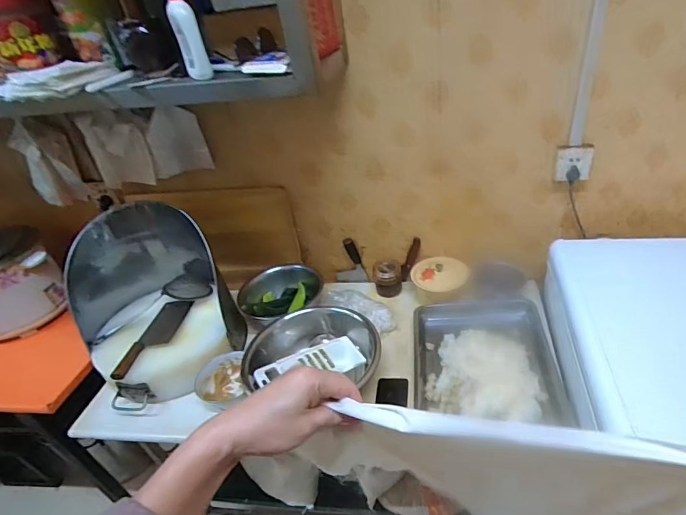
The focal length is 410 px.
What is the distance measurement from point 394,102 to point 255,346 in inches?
27.16

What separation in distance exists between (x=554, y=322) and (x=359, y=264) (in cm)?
62.7

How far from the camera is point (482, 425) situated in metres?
0.360

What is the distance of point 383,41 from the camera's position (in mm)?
977

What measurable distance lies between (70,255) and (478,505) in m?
1.396

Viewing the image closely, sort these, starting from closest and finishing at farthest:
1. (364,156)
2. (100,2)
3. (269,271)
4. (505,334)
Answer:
(100,2) → (505,334) → (364,156) → (269,271)

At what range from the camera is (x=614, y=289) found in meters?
0.937

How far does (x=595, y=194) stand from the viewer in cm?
106.6

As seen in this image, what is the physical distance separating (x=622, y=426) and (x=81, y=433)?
4.181 feet

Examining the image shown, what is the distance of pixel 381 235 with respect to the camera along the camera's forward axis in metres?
1.297

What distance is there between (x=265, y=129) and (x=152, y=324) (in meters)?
0.624

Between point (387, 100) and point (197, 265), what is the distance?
0.784 meters

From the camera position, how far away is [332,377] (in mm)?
394

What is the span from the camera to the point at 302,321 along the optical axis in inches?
43.68

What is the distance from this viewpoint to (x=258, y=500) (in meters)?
1.404

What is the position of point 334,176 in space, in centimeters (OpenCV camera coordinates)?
(-1.7, -22.7, 122.1)

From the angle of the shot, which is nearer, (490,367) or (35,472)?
(490,367)

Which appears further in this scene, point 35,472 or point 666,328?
point 35,472

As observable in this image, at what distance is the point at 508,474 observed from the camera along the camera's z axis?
123.7 cm

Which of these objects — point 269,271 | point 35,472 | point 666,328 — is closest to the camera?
point 666,328

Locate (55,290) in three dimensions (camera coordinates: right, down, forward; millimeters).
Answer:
(-863, 110, 1370)

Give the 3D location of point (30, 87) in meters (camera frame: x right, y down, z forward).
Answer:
(-0.570, -0.309, 0.874)

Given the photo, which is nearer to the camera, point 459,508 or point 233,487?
point 459,508
